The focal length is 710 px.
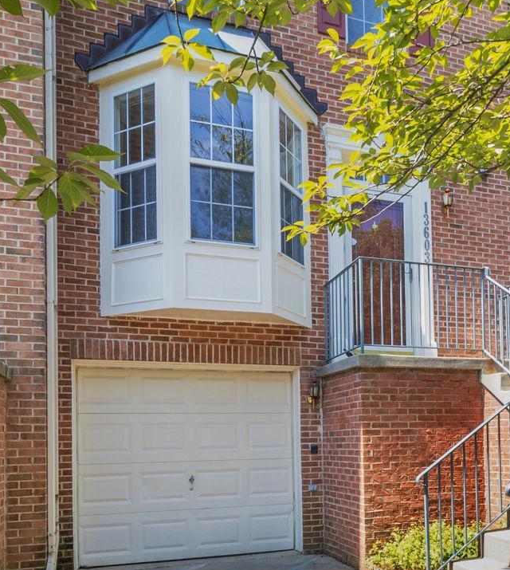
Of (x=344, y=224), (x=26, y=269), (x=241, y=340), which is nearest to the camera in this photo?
(x=344, y=224)

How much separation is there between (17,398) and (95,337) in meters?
1.08

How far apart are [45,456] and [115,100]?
12.3 feet

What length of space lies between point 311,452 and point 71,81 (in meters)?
4.96

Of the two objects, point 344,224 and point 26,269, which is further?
point 26,269

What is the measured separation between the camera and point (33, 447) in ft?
22.5

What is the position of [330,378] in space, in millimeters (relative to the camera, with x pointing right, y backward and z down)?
(872, -8180, 1071)

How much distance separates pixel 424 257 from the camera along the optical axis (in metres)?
9.21

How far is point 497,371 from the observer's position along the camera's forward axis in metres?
7.85

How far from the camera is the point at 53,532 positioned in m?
6.97

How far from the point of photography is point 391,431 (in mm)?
7465

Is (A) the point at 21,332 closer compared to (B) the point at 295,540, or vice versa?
(A) the point at 21,332

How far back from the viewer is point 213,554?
26.4 feet

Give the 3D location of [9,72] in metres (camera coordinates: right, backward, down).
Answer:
(-0.73, -2.16, -0.63)

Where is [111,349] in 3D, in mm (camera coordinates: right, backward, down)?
(-1488, -7610, 668)

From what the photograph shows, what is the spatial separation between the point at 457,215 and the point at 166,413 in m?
4.59

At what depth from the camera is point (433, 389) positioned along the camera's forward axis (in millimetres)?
7669

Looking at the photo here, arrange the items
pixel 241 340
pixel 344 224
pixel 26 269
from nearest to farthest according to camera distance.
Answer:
1. pixel 344 224
2. pixel 26 269
3. pixel 241 340

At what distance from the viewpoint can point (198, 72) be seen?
764cm

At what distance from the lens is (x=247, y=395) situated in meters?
8.39

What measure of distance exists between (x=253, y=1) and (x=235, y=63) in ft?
1.30

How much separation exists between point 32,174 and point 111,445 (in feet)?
19.0
